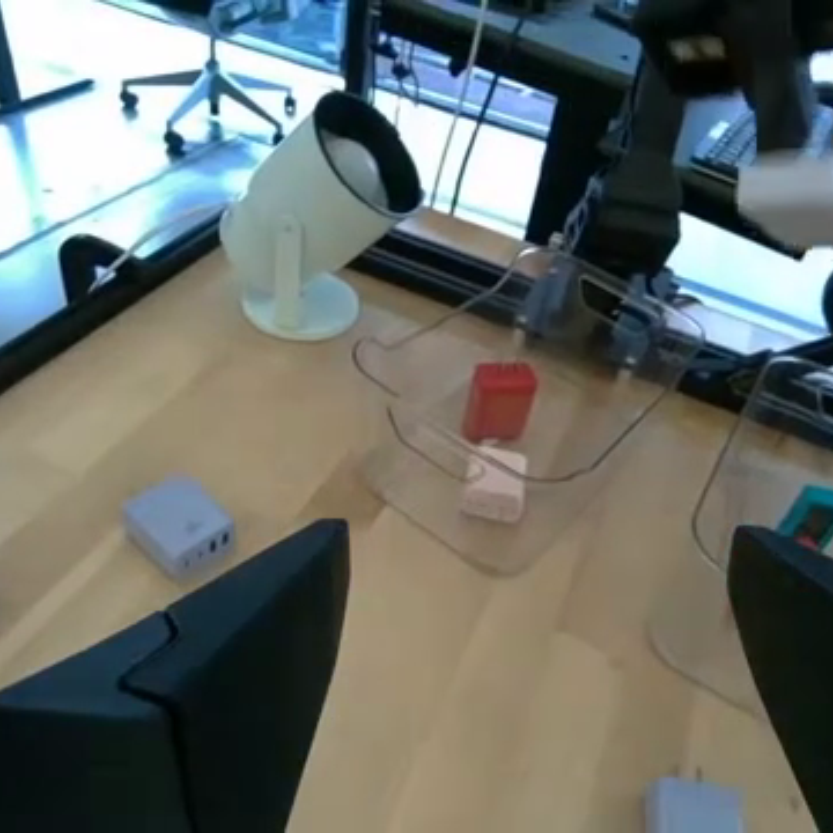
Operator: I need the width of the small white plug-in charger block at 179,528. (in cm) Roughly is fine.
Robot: 6cm
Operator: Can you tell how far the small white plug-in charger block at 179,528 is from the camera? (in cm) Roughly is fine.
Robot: 45cm
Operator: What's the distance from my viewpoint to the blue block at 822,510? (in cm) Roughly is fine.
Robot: 54cm
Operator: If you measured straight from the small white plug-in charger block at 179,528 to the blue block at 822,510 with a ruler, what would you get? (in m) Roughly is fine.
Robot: 0.44m
